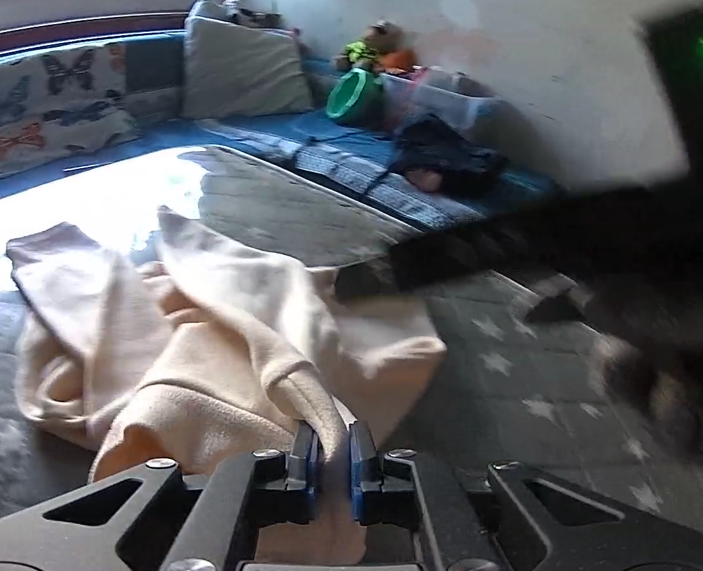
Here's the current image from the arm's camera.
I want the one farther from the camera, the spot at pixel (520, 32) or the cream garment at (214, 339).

the spot at pixel (520, 32)

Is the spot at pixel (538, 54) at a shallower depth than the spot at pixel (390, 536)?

no

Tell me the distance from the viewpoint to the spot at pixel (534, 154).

1.88 m

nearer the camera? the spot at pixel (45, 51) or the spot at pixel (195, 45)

the spot at pixel (45, 51)

